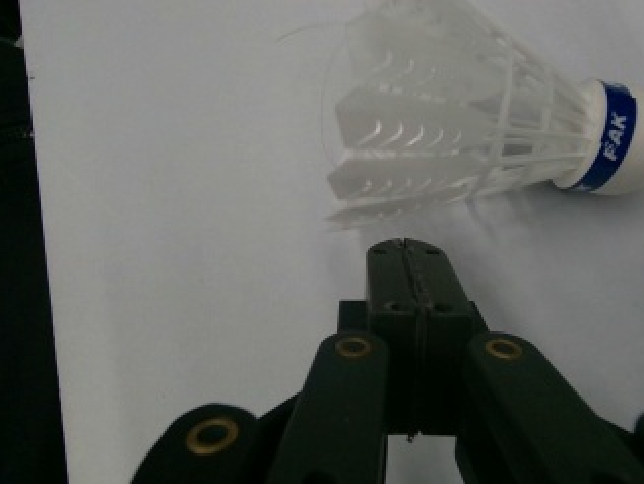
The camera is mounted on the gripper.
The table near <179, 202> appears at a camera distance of 14.3 centimetres.
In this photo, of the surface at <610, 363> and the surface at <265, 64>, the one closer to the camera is the surface at <610, 363>.
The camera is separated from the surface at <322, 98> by 13.7 centimetres.
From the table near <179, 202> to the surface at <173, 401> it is 6.0 centimetres.
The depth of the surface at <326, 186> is 12.9 centimetres.
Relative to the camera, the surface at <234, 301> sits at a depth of 12.8 centimetres.
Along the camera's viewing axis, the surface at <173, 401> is 12.6 centimetres out.
